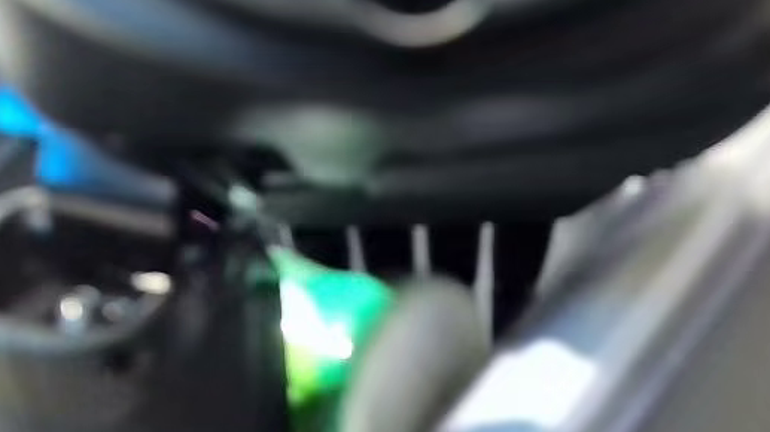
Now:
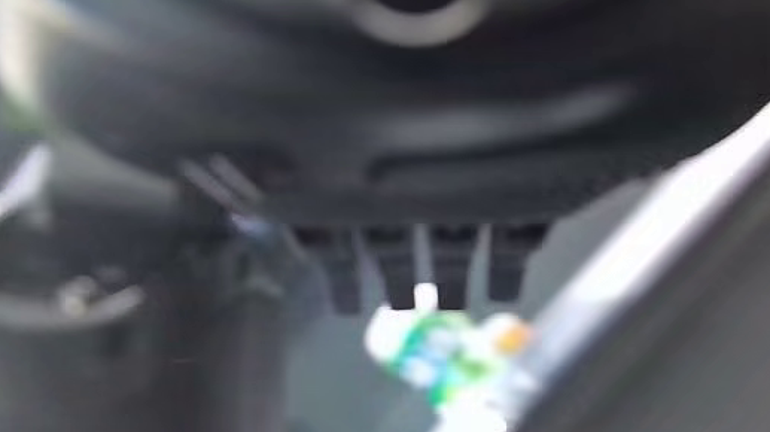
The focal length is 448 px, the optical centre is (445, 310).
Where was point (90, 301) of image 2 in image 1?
moved
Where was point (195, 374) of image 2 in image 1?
moved
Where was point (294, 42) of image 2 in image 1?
on the gripper
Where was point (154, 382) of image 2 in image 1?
moved
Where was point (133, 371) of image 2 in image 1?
moved
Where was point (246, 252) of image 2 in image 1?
on the gripper
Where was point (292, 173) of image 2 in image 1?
on the gripper
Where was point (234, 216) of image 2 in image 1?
on the gripper
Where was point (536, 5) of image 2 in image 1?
on the gripper
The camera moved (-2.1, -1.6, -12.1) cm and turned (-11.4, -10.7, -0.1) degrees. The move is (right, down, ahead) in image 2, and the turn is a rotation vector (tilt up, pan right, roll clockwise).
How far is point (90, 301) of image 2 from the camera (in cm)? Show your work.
In image 1: it moved, so can't triangulate
Depth ≈ 5.9 cm
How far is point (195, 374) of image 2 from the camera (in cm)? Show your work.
In image 1: it moved, so can't triangulate
Depth ≈ 6.8 cm
